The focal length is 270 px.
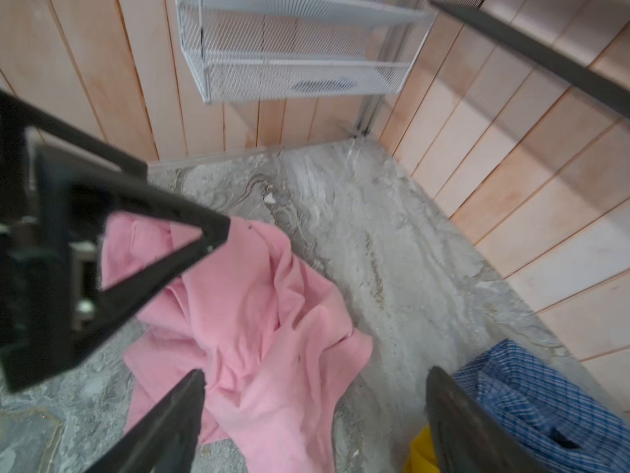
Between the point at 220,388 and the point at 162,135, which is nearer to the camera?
the point at 220,388

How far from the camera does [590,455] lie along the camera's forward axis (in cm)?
23.0

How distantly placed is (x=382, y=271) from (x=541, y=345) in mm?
248

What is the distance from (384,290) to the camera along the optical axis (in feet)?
1.24

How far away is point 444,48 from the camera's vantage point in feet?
1.50

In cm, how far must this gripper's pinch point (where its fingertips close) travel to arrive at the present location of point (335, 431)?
22.5

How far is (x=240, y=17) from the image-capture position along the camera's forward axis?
0.37 m

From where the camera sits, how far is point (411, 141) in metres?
0.56

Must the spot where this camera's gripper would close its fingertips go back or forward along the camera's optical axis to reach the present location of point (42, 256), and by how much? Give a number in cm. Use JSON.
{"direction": "back", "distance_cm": 2.5}

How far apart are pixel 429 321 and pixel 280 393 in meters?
0.24

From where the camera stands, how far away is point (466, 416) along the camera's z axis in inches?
2.83

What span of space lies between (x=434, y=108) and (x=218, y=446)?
57.7 cm

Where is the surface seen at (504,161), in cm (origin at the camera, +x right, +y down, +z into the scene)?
(30.7, -11.4, 42.5)

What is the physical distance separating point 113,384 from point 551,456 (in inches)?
15.81

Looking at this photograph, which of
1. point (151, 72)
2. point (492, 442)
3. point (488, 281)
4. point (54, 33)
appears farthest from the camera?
point (488, 281)

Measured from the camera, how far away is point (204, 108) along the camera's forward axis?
1.488 ft

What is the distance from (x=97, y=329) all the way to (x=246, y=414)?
0.531ft

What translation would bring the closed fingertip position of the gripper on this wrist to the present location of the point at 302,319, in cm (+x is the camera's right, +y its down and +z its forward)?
(-1.0, 2.0, 13.8)

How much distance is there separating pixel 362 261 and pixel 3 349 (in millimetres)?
359

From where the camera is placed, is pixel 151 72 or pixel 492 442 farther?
pixel 151 72

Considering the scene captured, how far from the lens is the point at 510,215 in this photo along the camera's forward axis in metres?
0.44

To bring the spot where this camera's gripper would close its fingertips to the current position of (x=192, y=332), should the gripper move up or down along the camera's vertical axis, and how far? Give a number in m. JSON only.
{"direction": "down", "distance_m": 0.028}

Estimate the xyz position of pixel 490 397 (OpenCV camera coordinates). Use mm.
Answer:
(172, 147, 260)

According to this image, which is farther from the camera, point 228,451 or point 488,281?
point 488,281

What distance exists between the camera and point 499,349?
0.34 m

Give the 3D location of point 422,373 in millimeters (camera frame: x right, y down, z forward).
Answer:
(130, 156, 323)

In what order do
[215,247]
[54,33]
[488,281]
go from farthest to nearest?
[488,281], [54,33], [215,247]
